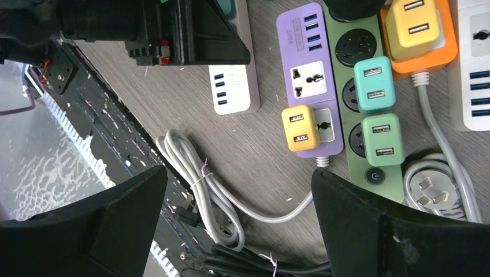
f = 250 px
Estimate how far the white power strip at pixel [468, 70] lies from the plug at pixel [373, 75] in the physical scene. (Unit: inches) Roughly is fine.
~3 in
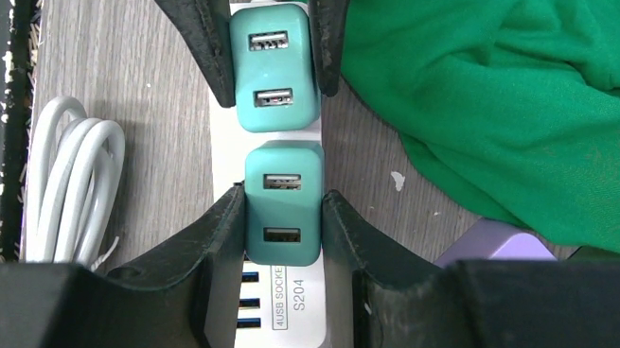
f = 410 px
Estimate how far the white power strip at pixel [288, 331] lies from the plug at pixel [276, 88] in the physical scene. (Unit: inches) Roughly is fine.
~5 in
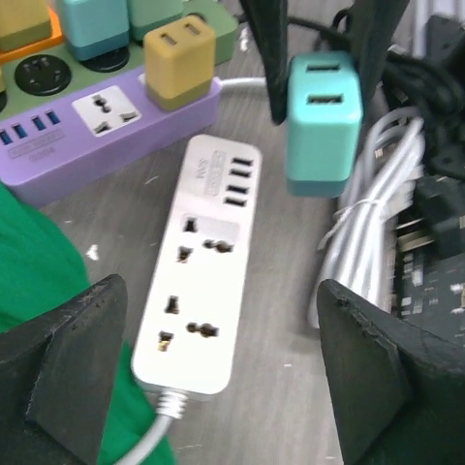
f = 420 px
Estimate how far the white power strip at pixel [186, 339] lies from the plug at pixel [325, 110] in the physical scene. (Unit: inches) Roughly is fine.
~5 in
